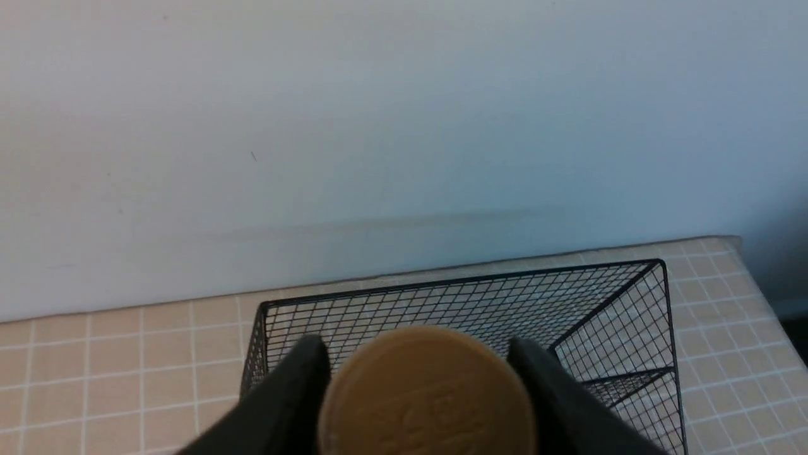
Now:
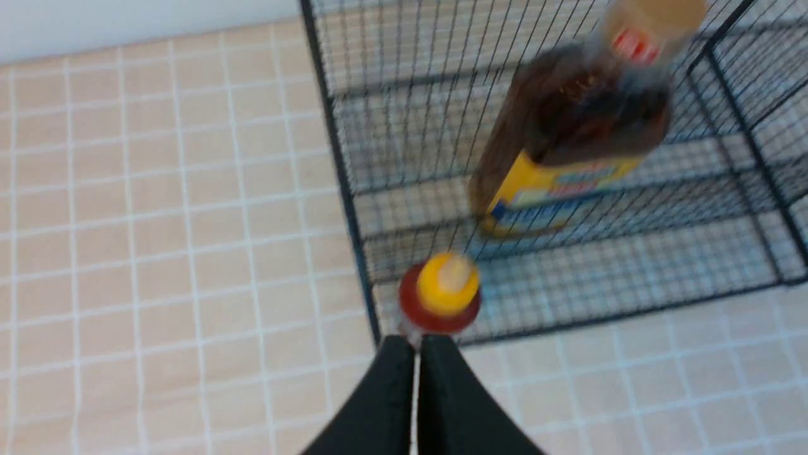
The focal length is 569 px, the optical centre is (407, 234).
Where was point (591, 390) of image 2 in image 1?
out of view
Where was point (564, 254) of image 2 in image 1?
out of view
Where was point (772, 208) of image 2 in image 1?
out of view
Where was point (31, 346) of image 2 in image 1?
out of view
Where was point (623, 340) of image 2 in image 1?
out of view
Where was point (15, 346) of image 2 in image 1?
out of view
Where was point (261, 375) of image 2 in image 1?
out of view
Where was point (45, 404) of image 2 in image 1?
out of view
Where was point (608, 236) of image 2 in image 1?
out of view
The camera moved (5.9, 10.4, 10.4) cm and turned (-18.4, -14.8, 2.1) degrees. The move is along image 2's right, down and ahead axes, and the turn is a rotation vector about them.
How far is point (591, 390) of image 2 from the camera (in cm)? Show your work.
Same point in image 1: out of view, so can't triangulate
Depth: about 45.8 cm
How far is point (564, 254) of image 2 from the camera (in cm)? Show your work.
Same point in image 1: out of view, so can't triangulate
Depth: about 49.2 cm
